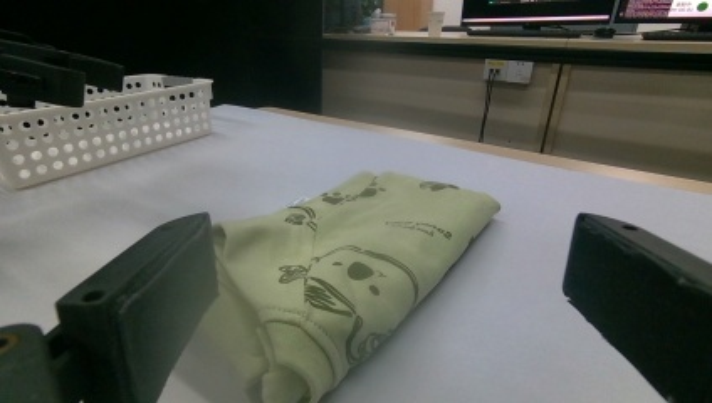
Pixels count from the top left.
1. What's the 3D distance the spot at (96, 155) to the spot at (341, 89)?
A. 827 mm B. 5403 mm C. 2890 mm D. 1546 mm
D
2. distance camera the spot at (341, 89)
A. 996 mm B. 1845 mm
B
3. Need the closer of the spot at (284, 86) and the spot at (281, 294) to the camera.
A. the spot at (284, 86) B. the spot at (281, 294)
B
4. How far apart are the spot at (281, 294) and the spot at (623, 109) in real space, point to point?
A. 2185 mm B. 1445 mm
B
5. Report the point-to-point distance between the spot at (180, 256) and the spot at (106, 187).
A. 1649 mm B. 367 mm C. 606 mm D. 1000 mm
B
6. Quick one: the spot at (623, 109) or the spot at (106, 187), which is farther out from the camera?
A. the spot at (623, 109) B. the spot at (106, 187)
A
